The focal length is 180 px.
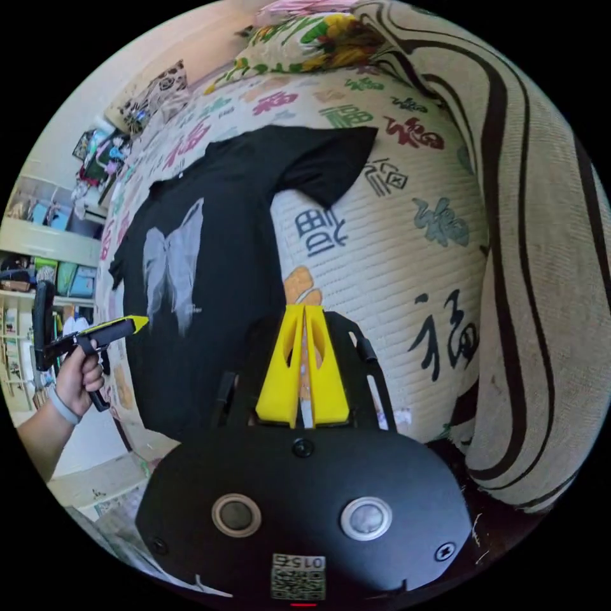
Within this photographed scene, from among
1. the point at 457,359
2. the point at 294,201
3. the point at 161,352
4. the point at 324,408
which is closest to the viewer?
the point at 324,408

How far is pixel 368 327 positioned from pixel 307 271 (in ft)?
0.305

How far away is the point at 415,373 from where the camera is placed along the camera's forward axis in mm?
172

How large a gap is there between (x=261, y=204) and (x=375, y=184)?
0.157 m

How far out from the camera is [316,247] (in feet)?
0.668

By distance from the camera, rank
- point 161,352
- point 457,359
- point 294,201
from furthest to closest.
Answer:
point 161,352
point 294,201
point 457,359

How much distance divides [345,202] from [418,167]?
0.131 meters

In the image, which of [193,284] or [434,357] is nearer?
[434,357]

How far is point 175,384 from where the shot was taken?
0.852 ft

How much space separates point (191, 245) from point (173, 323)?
0.137 meters

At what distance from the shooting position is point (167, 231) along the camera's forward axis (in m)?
0.280

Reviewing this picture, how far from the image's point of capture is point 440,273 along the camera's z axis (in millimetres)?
169

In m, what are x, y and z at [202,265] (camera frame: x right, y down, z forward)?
(-0.163, -0.072, 0.248)

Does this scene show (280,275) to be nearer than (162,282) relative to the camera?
Yes

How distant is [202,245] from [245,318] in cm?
14.7

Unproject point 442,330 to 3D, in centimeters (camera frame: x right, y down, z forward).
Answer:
(15.1, 2.1, 16.7)

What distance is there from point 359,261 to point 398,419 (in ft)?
0.624

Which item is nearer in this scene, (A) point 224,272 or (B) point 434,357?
(B) point 434,357

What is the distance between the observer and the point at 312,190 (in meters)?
0.197

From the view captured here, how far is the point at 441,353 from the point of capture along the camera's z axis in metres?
0.165

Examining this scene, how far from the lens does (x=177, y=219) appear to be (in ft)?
0.896

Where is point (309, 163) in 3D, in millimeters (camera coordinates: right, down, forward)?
(4, -199, 196)

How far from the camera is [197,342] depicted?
0.807 ft
